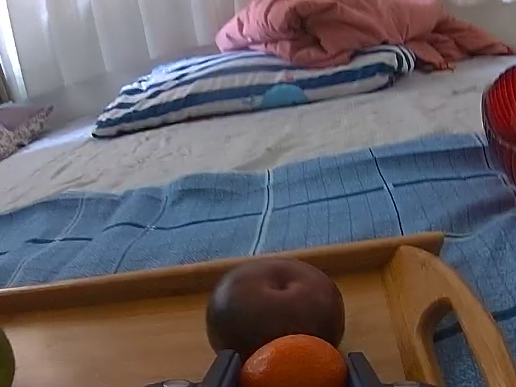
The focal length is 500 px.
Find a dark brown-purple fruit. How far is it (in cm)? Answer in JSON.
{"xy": [266, 299], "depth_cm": 21.0}
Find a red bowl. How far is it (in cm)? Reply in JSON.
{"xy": [509, 102], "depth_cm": 38.0}
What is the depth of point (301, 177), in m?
0.475
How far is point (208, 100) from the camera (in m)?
0.960
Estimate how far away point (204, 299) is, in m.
0.297
